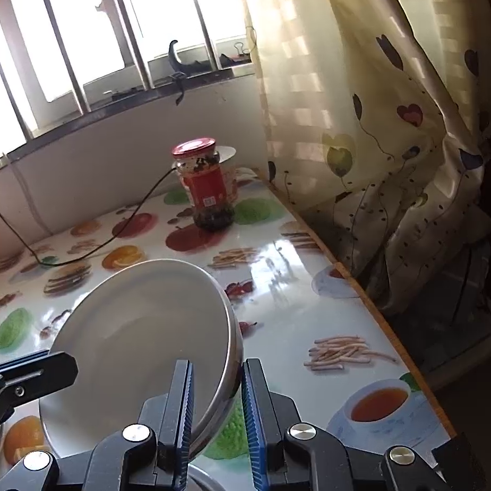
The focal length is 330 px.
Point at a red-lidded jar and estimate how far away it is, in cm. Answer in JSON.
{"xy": [197, 157], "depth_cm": 43.3}
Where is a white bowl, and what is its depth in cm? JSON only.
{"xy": [158, 312], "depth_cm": 16.4}
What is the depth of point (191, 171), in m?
0.45
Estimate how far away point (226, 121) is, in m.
0.62
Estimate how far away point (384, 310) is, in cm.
54.0
